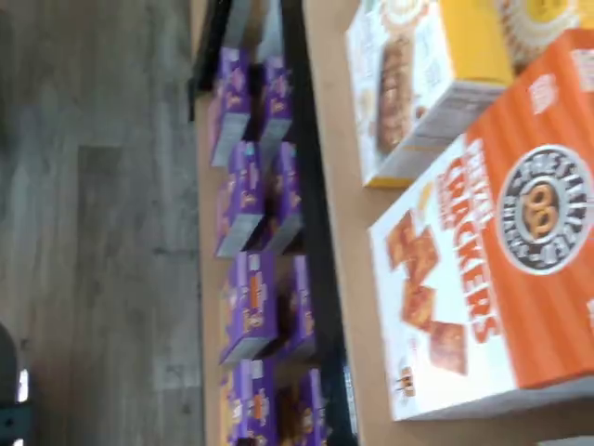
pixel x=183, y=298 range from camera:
110.2 cm.
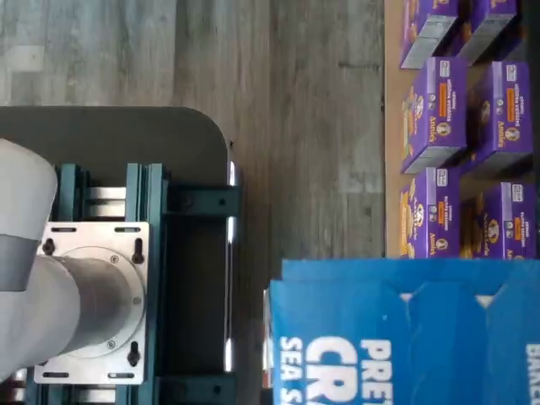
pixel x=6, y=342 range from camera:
33.8 cm.
